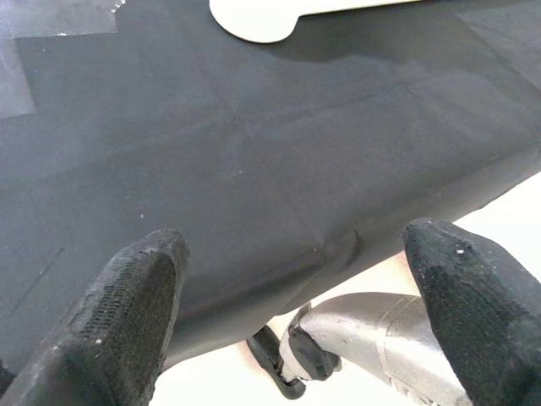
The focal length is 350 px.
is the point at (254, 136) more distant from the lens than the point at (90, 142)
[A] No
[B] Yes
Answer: B
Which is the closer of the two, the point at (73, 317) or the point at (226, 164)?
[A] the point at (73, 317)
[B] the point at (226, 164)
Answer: A
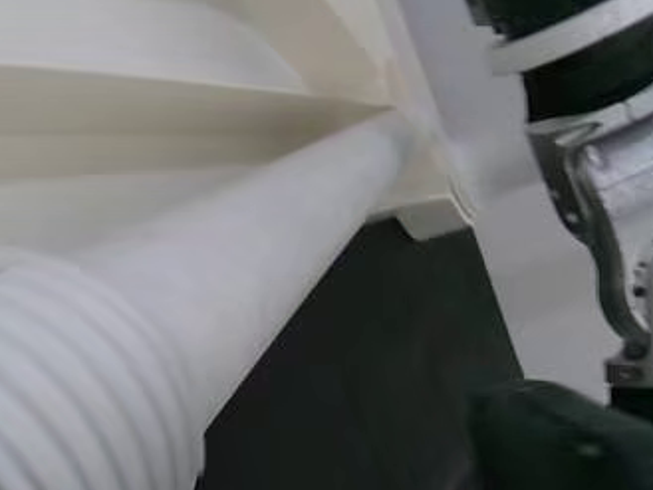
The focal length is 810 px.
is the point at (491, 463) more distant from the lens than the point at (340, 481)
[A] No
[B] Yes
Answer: A
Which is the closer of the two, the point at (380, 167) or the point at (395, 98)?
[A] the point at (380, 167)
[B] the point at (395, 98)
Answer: A
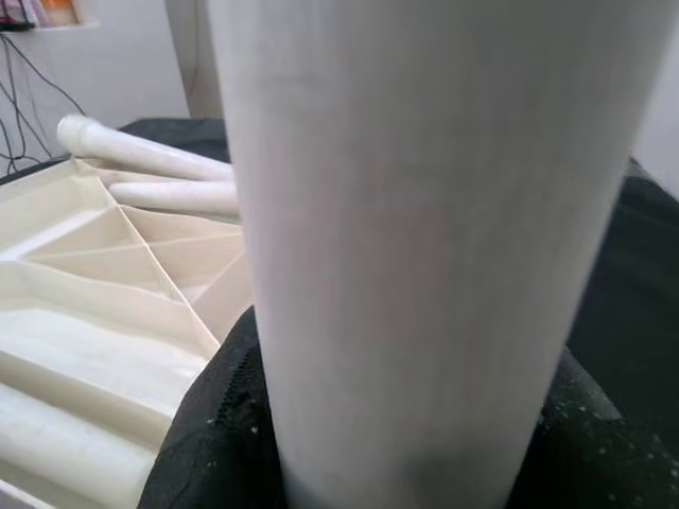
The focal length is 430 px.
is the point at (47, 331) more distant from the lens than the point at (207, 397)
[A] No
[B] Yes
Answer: B
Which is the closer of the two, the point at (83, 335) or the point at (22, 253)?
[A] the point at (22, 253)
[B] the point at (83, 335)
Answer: B
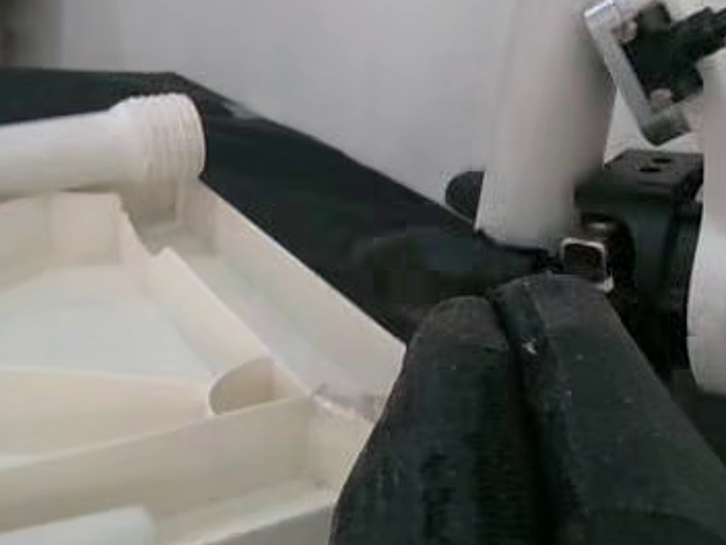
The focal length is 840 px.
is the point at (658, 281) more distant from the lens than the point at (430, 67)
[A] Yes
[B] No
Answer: B
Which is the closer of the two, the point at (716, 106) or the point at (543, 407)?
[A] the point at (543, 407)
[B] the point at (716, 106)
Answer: A
